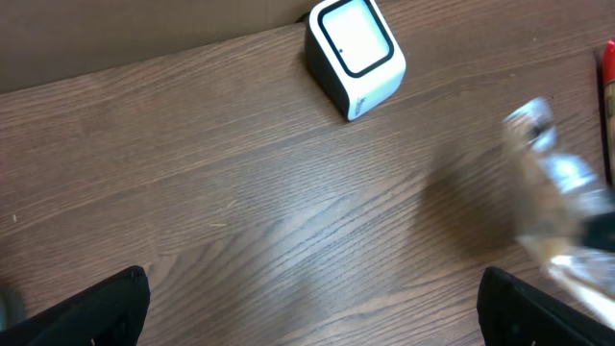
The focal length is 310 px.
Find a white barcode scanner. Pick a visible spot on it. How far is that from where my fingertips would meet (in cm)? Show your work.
Where the fingertips would meet: pixel (306, 284), depth ≈ 9.5 cm
White barcode scanner: pixel (356, 61), depth ≈ 35.2 cm
Ahead = object depth - fingertip depth = 35.2 - 9.5 = 25.7 cm
Right of the fingertips ≈ 5.4 cm
Down from the fingertips ≈ -16.1 cm
Straight-line distance = sqrt(ahead^2 + right^2 + down^2) = sqrt(25.7^2 + 5.4^2 + (-16.1)^2) = 30.8 cm
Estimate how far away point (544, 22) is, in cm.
48.9
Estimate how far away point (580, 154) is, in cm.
42.8
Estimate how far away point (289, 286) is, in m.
0.344
